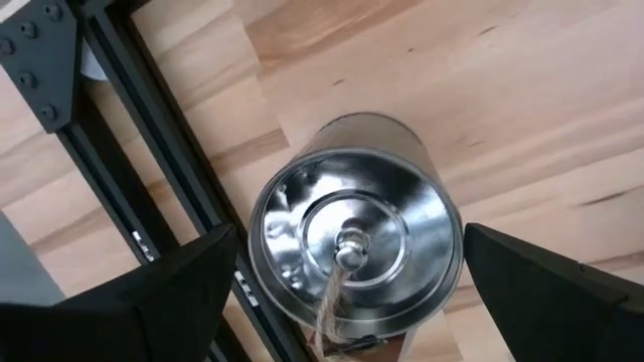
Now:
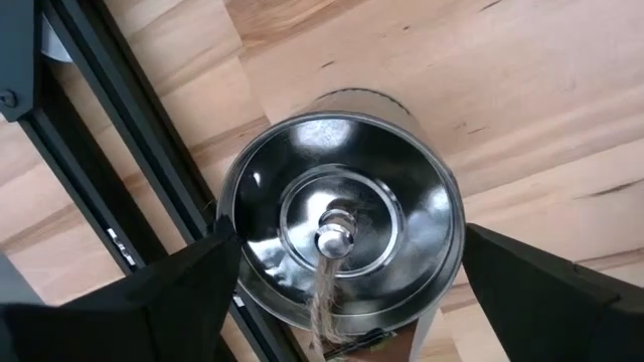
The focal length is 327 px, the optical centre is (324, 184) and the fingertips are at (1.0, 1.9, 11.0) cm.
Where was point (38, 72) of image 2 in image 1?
[76, 91]
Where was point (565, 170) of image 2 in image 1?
[559, 180]
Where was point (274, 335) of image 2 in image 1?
[285, 331]
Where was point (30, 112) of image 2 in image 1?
[67, 125]
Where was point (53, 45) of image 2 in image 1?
[91, 65]
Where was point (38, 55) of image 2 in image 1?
[77, 76]
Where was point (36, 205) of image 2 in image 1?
[67, 208]
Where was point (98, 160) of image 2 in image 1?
[124, 167]
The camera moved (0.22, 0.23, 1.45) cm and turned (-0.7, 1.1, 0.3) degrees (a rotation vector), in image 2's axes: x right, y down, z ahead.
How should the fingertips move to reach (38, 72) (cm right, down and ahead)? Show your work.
Match in image 1: (76, 91)
Lens distortion: small
With the camera's turn undone = (76, 91) rotated by (0.7, -1.1, -0.3) degrees = (65, 87)
Parallax in x = 65 - 38 = 27 px
Pixels from centre = 65 - 324 = -259 px
Depth = (focal length * move right - pixels from centre * move ahead) / parallax = (327 * 0.22 - (-259) * 1.45) / 27 = (71.94 - (-375.55)) / 27 = 447.49 / 27 = 16.6 cm
Right of the camera: about -14.7 cm
Down from the camera: about -5.7 cm
From the fingertips = (right, down, depth) - fingertips = (-14.7, -5.7, 16.6) - (1.0, 1.9, 11.0) = (-15.7, -7.6, 5.6) cm
Would the fingertips close on that exact spot? no
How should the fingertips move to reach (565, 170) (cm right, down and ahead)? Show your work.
Match in image 1: (559, 180)
Lens distortion: small
With the camera's turn undone = (559, 180) rotated by (0.7, -1.1, -0.3) degrees = (550, 175)
Parallax in x = 550 - 565 = -15 px
Pixels from centre = 550 - 324 = 226 px
Depth = (focal length * move right - pixels from centre * move ahead) / parallax = (327 * 0.22 - 226 * 1.45) / (-15) = (71.94 - 327.7) / (-15) = -255.76 / (-15) = 17.1 cm
Right of the camera = (x - centre x) * depth / focal length = (565 - 324) * 17.1 / 327 = 12.6 cm
Down from the camera = (y - centre y) * depth / focal length = (170 - 184) * 17.1 / 327 = -0.7 cm
From the fingertips = (right, down, depth) - fingertips = (12.6, -0.7, 17.1) - (1.0, 1.9, 11.0) = (11.6, -2.6, 6.1) cm
Would the fingertips close on that exact spot? no
